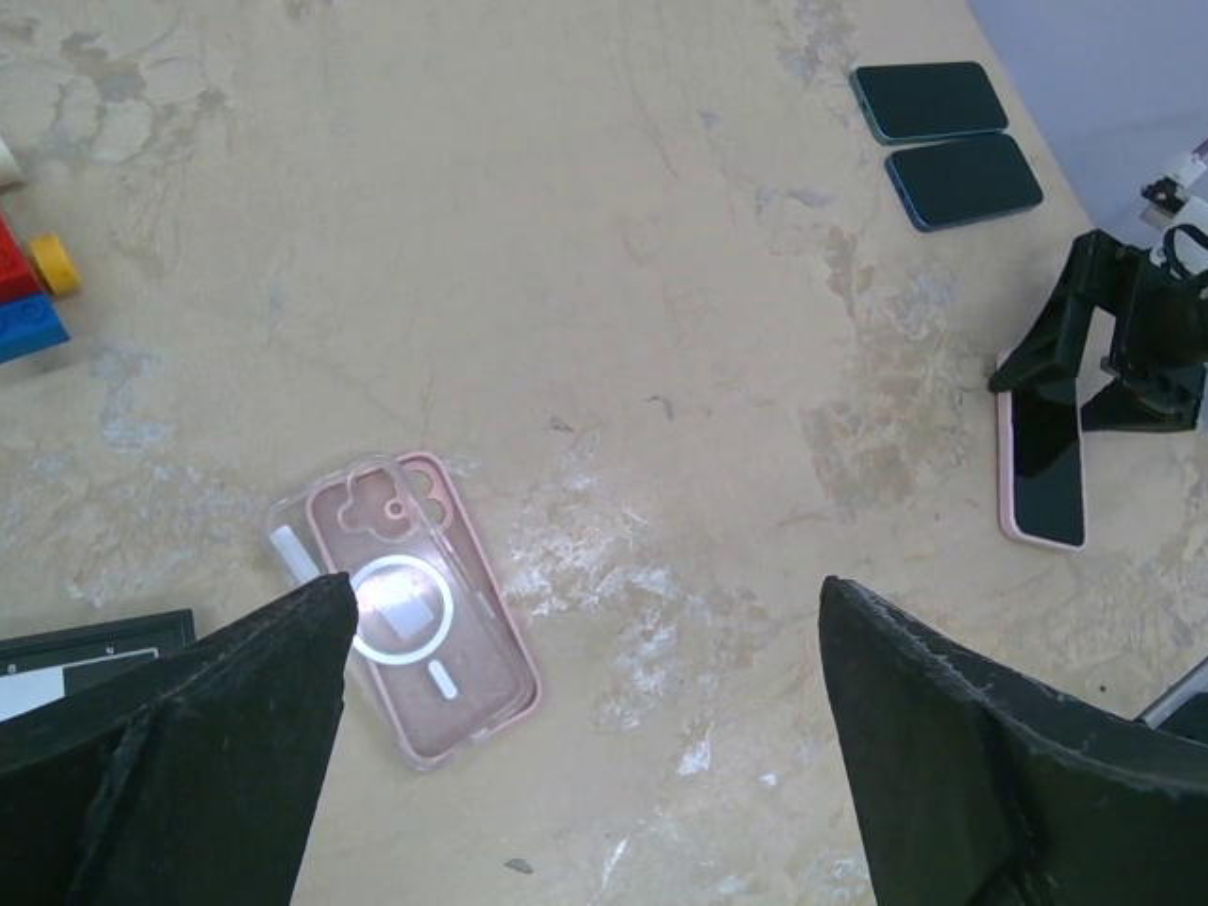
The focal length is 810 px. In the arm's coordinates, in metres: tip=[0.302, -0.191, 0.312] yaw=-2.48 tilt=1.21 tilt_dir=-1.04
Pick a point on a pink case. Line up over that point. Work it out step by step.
Pink case: at (442, 659)
Going straight down, the gripper lands at: (416, 694)
Error right in the image: about 0.012 m
Error up in the image: about 0.017 m
Image right, in the arm's axes = (cos(yaw), sin(yaw)) = (cos(-2.48), sin(-2.48)) = (-0.789, -0.614)
Image up, in the arm's axes = (-sin(yaw), cos(yaw)) = (0.614, -0.789)
Move = error right * image right + error up * image up = 0.012 * (-0.789, -0.614) + 0.017 * (0.614, -0.789) = (0.001, -0.021) m
Target = tip + move = (0.302, -0.191) + (0.001, -0.021) = (0.303, -0.212) m
Distance to move = sqrt(0.001^2 + (-0.021)^2) = 0.021 m
Lined up before the move (within 0.02 m)? 0.021 >= 0.02, so no
